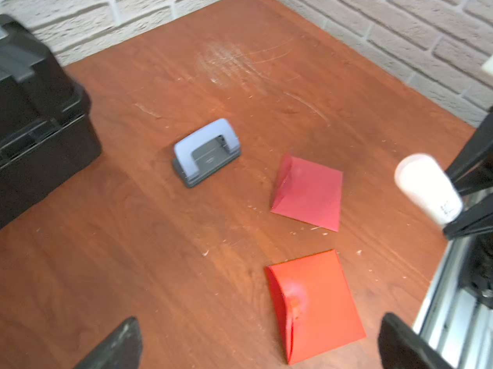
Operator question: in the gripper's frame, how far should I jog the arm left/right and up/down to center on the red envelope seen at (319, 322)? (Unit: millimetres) 73 mm to the right, then 226 mm down.
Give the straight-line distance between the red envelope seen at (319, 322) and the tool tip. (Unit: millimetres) 287 mm.
